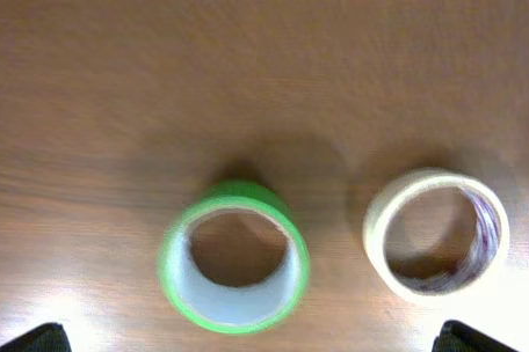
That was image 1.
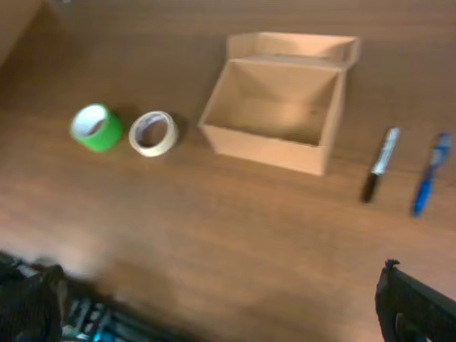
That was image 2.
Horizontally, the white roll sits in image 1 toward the right.
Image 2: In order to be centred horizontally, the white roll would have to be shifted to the right.
